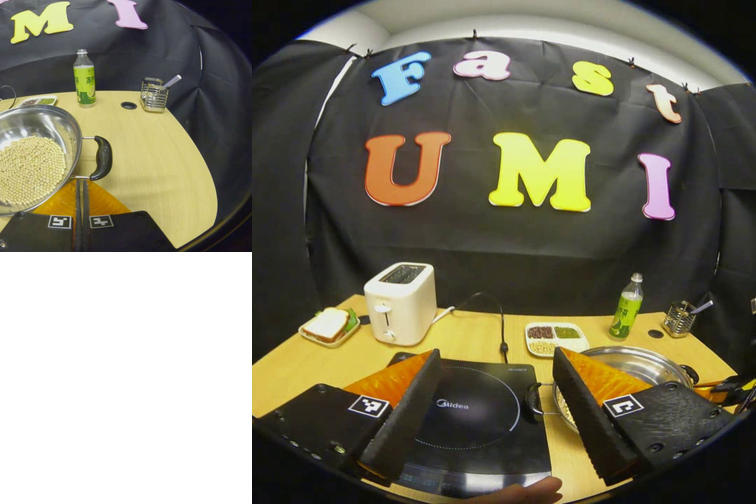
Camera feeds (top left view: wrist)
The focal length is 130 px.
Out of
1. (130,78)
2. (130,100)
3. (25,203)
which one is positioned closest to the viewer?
(25,203)

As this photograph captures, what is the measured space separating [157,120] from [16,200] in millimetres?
401

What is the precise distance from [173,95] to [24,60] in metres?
0.864

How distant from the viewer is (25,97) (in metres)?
0.445

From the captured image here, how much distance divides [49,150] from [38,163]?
0.122ft

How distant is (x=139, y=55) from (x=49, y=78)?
49.6 centimetres

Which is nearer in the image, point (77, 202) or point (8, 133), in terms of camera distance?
point (77, 202)

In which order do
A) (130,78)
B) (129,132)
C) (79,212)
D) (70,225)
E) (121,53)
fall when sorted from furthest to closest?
(130,78) → (121,53) → (129,132) → (79,212) → (70,225)

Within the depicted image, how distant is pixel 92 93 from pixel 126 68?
1.111ft

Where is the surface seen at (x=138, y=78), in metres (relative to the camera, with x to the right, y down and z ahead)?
(0.085, -0.289, 0.655)

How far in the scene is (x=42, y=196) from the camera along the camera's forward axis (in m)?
0.130

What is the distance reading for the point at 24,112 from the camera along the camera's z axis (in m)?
0.221

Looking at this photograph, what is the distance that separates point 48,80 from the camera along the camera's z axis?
53.0 centimetres

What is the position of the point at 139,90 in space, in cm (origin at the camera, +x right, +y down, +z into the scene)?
(9.1, -22.3, 70.1)

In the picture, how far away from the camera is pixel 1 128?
18.8 centimetres

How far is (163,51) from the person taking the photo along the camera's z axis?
1.878 feet

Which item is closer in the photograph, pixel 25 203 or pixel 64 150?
pixel 25 203

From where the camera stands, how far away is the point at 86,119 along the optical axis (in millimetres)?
346

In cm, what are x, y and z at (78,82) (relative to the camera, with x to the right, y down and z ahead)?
(-13.3, -15.2, 34.6)

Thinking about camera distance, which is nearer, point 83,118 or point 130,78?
point 83,118

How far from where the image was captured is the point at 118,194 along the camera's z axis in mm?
177

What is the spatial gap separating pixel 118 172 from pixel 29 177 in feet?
0.527

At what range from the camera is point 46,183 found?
5.99 inches
